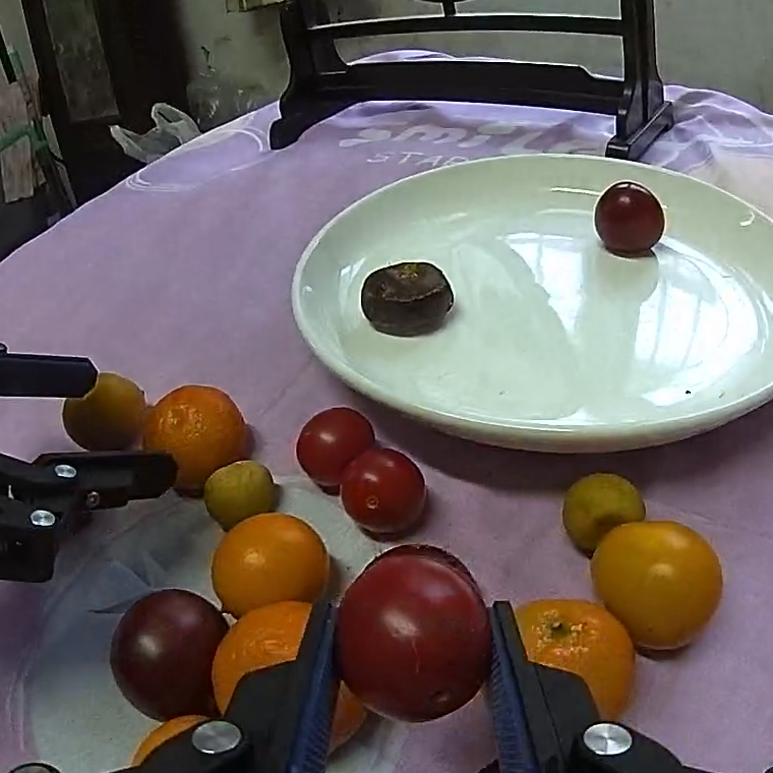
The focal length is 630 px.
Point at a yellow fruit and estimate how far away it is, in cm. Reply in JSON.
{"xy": [599, 500], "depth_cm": 19.4}
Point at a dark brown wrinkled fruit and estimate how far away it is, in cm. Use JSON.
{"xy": [407, 299], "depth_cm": 27.6}
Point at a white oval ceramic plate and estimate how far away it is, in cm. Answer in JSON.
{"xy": [565, 345], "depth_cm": 27.3}
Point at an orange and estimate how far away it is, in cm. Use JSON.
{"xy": [582, 639], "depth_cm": 15.3}
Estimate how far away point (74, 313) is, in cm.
38.3
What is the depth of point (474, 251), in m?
0.339
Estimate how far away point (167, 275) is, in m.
0.391
